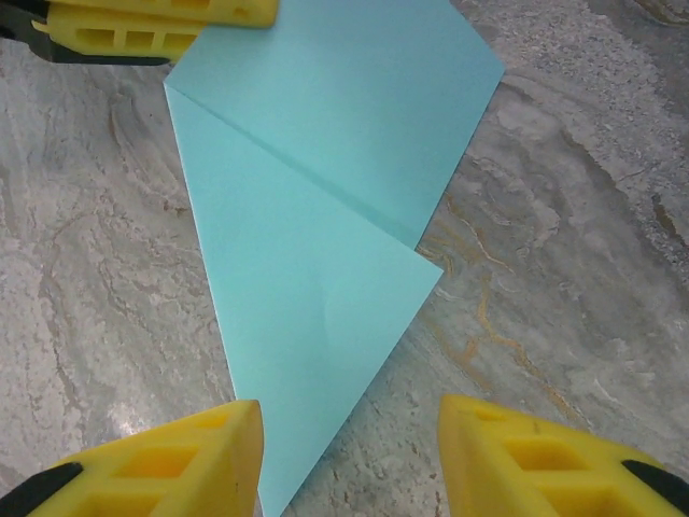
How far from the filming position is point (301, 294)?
129 millimetres

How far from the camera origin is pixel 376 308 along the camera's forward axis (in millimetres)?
133

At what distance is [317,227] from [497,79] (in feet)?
0.36

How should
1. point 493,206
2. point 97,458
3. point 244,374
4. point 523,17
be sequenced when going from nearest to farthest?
1. point 97,458
2. point 244,374
3. point 493,206
4. point 523,17

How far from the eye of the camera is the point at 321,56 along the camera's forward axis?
0.14m

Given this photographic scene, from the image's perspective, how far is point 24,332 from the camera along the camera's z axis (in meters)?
0.17

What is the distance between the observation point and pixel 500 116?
173mm

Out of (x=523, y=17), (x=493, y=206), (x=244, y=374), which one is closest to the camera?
(x=244, y=374)

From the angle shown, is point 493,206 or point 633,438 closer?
point 633,438

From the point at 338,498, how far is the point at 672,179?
163 mm

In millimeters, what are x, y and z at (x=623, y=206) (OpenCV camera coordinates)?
(102, -19, 153)

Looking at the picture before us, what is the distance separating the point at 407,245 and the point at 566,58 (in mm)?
110

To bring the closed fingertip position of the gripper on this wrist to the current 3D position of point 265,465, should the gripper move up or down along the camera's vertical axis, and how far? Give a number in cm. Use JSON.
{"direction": "down", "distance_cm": 2.8}

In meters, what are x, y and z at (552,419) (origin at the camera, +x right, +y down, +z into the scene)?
(0.065, 0.051, 0.132)

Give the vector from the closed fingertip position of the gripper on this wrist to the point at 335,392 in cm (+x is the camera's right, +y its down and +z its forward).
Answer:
(-0.4, 0.6, 3.7)

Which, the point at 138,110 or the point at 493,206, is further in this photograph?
the point at 138,110

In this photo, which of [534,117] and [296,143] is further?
[534,117]

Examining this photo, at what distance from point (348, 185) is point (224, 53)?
0.187 feet

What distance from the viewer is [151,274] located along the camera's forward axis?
17.0 cm

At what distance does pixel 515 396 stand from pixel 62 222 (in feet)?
0.65

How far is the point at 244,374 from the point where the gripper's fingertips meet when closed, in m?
0.05

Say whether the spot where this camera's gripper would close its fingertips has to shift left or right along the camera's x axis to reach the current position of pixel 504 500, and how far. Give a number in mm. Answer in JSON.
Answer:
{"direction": "right", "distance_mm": 21}

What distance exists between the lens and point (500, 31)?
189 mm

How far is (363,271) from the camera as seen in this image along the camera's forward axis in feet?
0.44

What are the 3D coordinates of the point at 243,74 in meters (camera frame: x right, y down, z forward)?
(-0.032, -0.058, 0.132)

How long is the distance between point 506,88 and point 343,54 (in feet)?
0.25

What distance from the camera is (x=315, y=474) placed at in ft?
0.45
